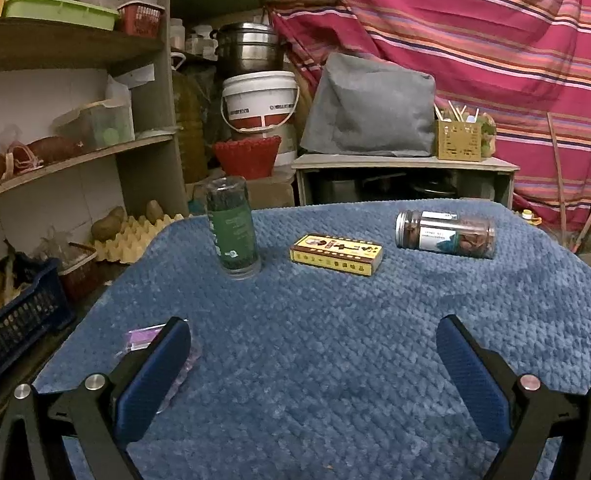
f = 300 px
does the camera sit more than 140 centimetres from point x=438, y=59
no

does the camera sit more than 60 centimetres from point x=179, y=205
yes

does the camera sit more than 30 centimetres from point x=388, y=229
yes

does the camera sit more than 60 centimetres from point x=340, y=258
no

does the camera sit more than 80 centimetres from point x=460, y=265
no

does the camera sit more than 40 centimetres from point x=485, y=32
yes

